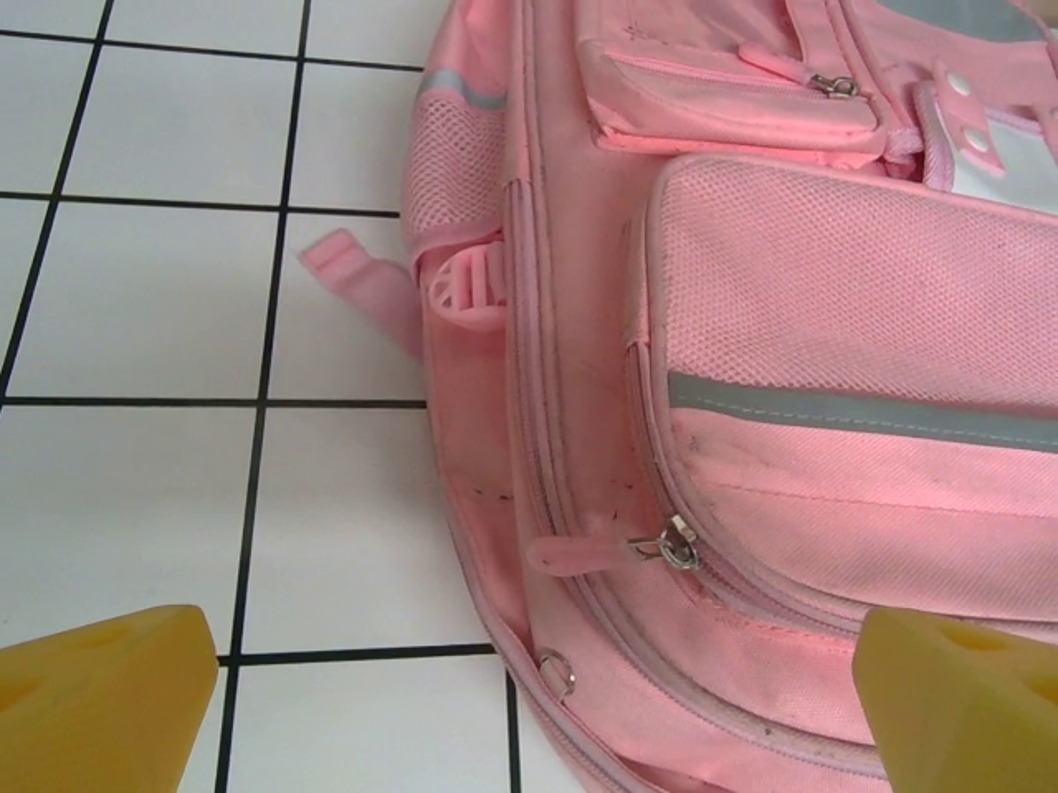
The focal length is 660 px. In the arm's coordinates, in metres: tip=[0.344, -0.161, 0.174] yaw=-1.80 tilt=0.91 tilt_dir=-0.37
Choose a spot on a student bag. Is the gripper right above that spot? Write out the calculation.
Student bag: pixel (777, 331)
Going straight down, the gripper lands at: (451, 678)
Gap right in the picture ≈ 0.081 m
Gap up in the picture ≈ 0.089 m
Picture right, in the arm's axes = (cos(yaw), sin(yaw)) = (cos(-1.80), sin(-1.80)) = (-0.227, -0.974)
Picture up, in the arm's axes = (-sin(yaw), cos(yaw)) = (0.974, -0.227)
Move = gap right × picture right + gap up × picture up = 0.081 × (-0.227, -0.974) + 0.089 × (0.974, -0.227) = (0.068, -0.099) m
Target = tip + move = (0.344, -0.161) + (0.068, -0.099) = (0.412, -0.260) m
Distance to move = √(0.068² + (-0.099)²) = 0.120 m
Lined up (within 0.02 m)? 0.120 ≥ 0.02, so no
